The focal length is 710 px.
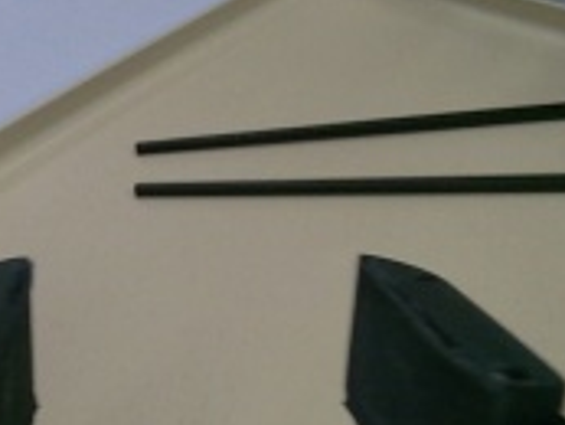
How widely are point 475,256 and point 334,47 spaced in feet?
0.442

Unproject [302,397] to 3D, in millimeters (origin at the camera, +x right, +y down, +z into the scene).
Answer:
(5, 49, 192)

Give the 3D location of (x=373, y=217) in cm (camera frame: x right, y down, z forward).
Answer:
(2.9, 0.2, 25.1)

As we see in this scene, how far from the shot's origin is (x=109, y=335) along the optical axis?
0.199m

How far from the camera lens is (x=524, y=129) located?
299 millimetres

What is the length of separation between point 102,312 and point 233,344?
0.040 metres

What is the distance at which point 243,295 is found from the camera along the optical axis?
21.8 centimetres

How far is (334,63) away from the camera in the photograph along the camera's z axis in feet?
1.069

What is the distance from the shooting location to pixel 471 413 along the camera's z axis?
7.8 centimetres

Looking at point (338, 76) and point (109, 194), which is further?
point (338, 76)

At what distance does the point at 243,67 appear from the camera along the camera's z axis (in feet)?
1.046

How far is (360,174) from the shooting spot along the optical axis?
0.883 ft

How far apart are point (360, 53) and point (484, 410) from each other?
27.3 cm

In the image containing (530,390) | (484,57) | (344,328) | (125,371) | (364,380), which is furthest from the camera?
(484,57)

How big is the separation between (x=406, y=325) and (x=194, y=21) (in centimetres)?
26.3

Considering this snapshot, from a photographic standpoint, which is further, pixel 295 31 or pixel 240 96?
pixel 295 31

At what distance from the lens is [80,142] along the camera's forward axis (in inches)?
10.55

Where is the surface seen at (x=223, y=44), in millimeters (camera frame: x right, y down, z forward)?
(-28, -76, 333)

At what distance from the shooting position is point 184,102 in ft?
0.963

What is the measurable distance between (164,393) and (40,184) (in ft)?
0.330

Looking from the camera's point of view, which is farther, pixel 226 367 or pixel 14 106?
pixel 14 106

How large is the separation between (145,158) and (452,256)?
0.364 feet

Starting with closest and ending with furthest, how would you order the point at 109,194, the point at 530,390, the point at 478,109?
the point at 530,390 → the point at 109,194 → the point at 478,109
